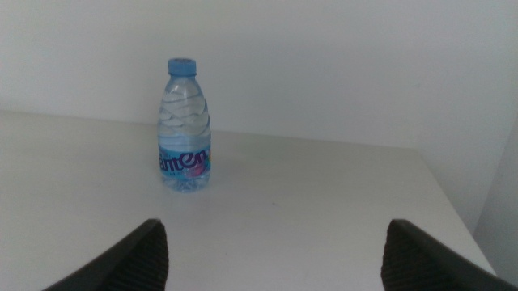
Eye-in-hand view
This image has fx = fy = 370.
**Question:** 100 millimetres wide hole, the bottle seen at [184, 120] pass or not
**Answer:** yes

